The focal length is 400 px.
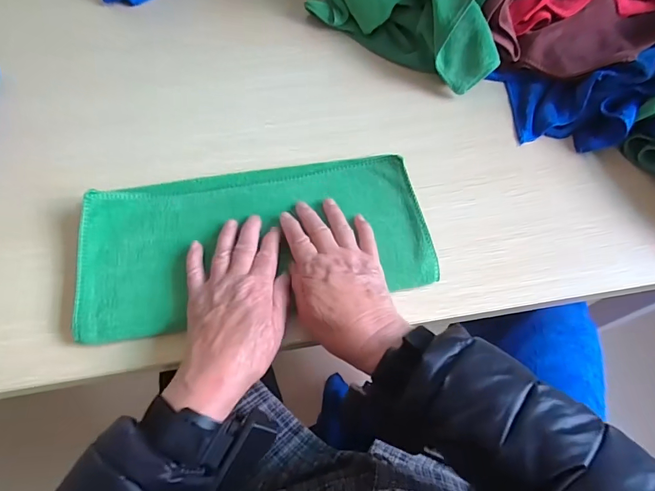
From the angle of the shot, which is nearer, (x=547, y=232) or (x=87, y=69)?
(x=547, y=232)

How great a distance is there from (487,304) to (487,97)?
0.953 feet

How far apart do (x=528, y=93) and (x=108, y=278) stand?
53.3 centimetres

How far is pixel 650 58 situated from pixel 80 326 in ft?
2.11

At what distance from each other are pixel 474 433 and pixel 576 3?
0.55 metres

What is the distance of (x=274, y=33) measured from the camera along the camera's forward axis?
56.3cm

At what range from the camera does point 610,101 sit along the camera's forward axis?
0.46 metres

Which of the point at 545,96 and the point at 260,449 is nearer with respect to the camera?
the point at 260,449

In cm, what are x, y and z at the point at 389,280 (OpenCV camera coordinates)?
(5.9, 3.3, 38.4)

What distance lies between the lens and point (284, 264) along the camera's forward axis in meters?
0.38

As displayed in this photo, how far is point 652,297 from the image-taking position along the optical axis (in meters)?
0.82

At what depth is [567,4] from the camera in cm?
51.2

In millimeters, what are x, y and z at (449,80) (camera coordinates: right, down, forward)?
(153, -208, 503)

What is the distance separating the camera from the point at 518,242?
16.54 inches

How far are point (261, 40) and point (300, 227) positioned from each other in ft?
1.07

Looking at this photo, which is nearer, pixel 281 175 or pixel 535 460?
pixel 535 460

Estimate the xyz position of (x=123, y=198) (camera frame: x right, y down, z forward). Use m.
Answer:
(-0.212, -0.049, 0.417)

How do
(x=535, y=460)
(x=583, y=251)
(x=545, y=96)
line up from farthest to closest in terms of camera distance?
(x=545, y=96) → (x=583, y=251) → (x=535, y=460)

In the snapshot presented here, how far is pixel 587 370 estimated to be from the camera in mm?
489

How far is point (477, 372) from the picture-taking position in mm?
264

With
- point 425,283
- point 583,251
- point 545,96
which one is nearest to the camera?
point 425,283

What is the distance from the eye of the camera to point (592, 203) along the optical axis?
0.43 metres

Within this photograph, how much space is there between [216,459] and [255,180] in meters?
0.27
